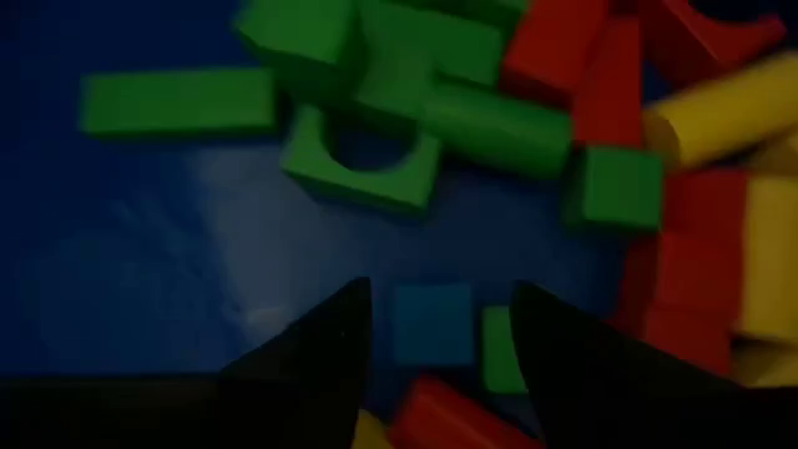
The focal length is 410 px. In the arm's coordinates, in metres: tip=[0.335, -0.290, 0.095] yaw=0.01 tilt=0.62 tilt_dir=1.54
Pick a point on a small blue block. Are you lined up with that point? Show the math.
Small blue block: at (434, 321)
Going straight down, the gripper lands at: (428, 305)
Gap right in the image ≈ 0.002 m
Gap up in the image ≈ -0.005 m
Image right, in the arm's axes = (cos(yaw), sin(yaw)) = (cos(0.01), sin(0.01)) = (1.000, 0.010)
Image up, in the arm's axes = (-sin(yaw), cos(yaw)) = (-0.010, 1.000)
Move = gap right × image right + gap up × image up = 0.002 × (1.000, 0.010) + (-0.005) × (-0.010, 1.000) = (0.002, -0.005) m
Goal = tip + move = (0.335, -0.290) + (0.002, -0.005) = (0.337, -0.295) m
Length of the move = √(0.002² + (-0.005)²) = 0.005 m
Lined up (within 0.02 m)? 0.005 < 0.02, so yes
